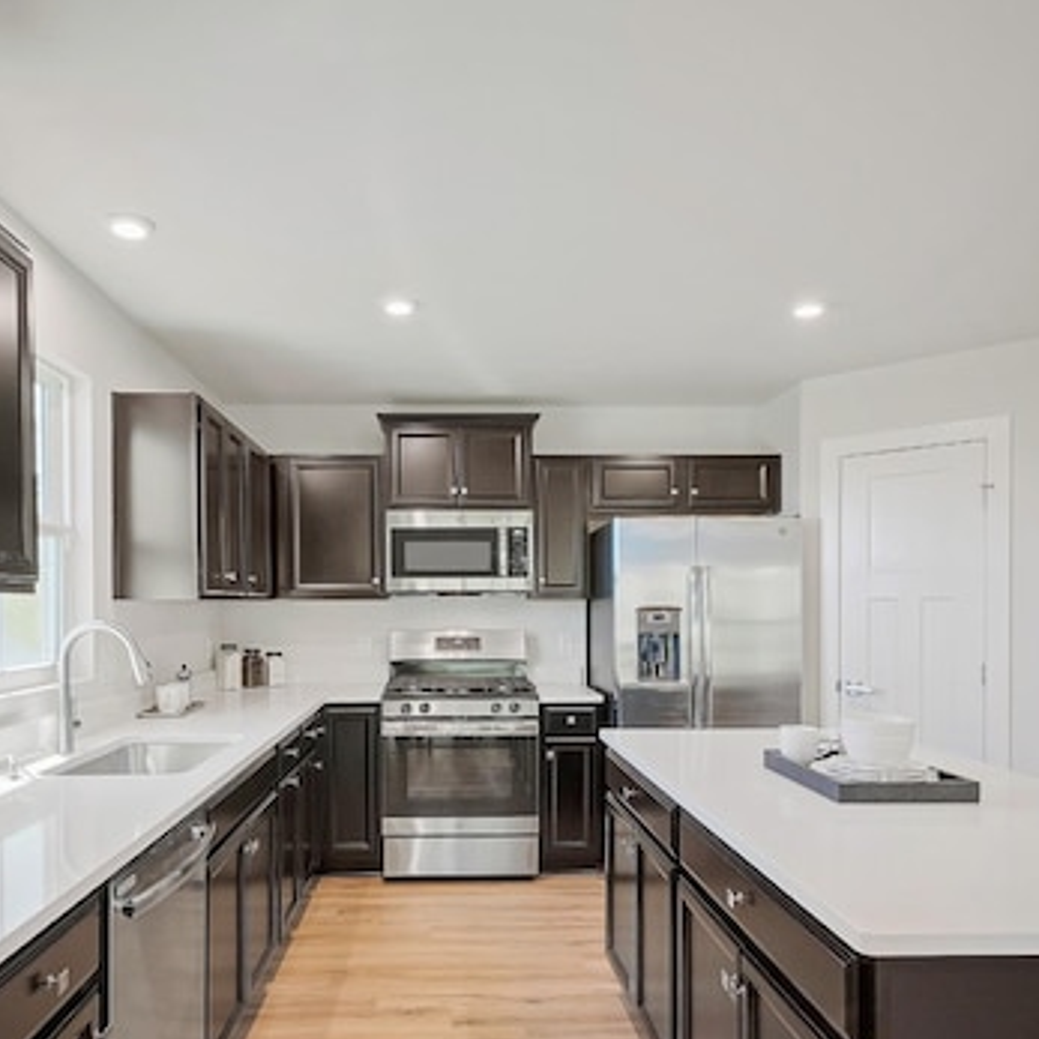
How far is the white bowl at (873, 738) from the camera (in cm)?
188.7
